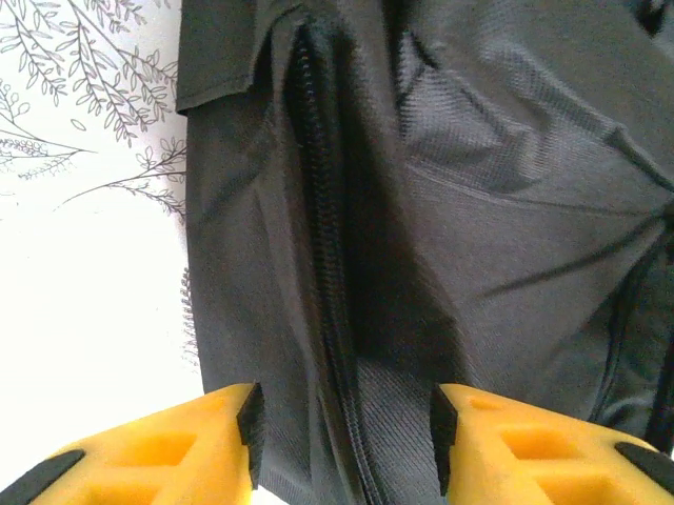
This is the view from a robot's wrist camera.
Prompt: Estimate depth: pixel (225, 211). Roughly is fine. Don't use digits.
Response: One hundred fifty-three millimetres

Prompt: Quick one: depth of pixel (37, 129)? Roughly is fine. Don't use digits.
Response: One hundred fifty-four millimetres

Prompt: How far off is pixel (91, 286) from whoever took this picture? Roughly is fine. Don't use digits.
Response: One hundred sixty-nine millimetres

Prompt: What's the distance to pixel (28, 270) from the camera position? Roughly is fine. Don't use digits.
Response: One hundred fifty-seven millimetres

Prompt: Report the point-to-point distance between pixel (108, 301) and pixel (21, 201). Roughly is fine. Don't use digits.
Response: Fifty millimetres

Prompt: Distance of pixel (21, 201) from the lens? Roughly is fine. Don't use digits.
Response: One hundred fifty-four millimetres

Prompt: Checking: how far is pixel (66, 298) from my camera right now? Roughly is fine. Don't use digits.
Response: One hundred sixty-five millimetres

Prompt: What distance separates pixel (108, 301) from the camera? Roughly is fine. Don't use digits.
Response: One hundred seventy-three millimetres

